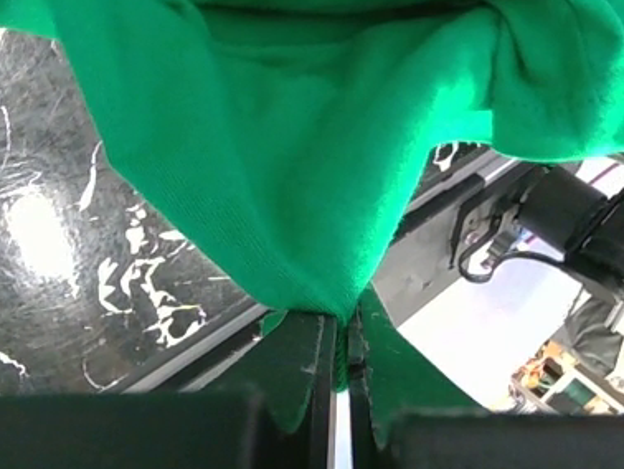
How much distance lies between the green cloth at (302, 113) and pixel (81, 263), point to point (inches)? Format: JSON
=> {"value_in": 5.7}
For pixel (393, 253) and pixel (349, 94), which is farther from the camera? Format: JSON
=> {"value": "pixel (393, 253)"}
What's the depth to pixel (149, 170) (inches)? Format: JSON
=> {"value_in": 6.1}
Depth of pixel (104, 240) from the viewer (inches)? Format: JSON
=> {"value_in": 10.8}
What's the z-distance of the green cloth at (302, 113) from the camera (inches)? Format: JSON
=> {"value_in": 6.8}
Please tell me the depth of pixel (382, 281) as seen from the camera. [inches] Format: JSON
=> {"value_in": 18.7}
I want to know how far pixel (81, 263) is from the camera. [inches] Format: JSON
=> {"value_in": 10.7}
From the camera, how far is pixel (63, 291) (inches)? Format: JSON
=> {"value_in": 10.8}
